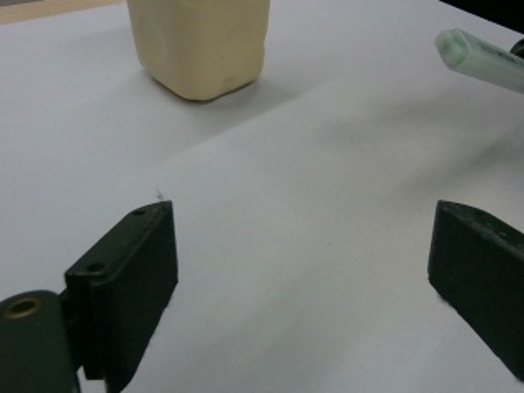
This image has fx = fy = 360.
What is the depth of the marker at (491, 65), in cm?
21.6
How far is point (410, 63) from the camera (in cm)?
36.8
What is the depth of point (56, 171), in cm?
21.5
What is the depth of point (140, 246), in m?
0.076
